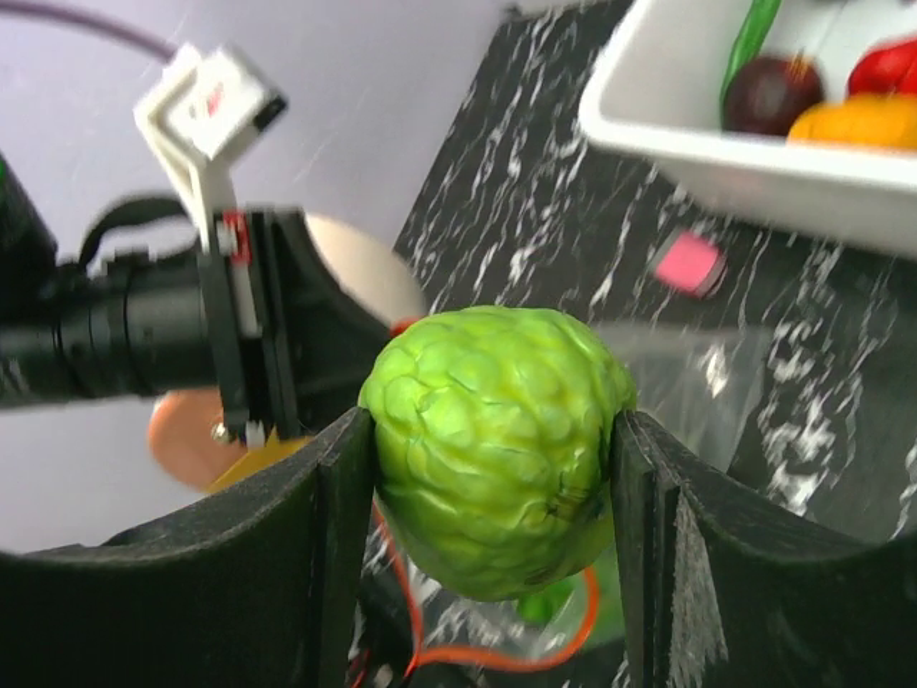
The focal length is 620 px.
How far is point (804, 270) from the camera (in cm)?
44.9
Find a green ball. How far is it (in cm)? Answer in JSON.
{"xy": [496, 390], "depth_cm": 12.7}
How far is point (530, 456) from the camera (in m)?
0.12
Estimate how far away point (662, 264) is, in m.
0.51
